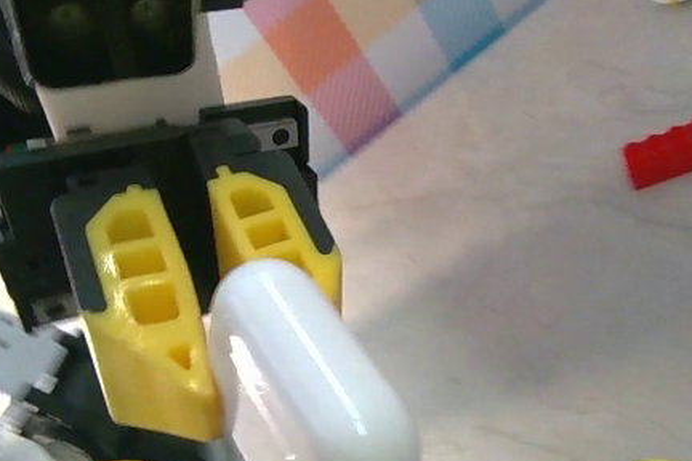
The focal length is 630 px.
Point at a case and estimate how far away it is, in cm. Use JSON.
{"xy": [313, 407], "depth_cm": 10.8}
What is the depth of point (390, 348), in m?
0.499
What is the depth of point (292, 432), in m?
0.111
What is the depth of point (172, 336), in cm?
13.8
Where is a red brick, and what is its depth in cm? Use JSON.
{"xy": [671, 152], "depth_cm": 44.9}
